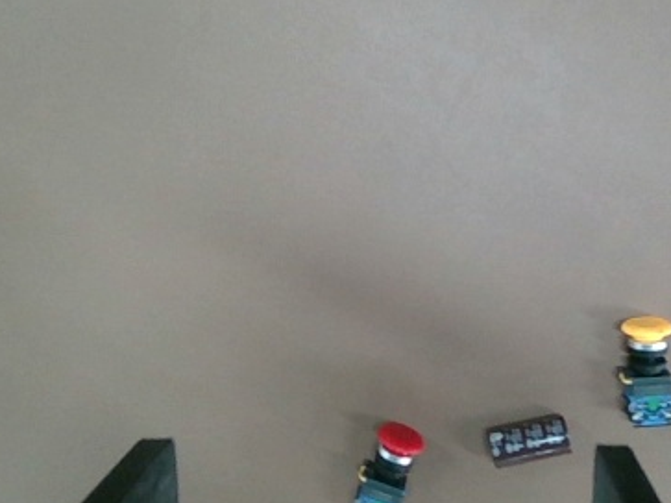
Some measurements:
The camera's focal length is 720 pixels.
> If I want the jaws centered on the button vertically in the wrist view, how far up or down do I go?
down: 19.6 centimetres
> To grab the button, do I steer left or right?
left
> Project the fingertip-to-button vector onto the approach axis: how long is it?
approximately 37.2 centimetres
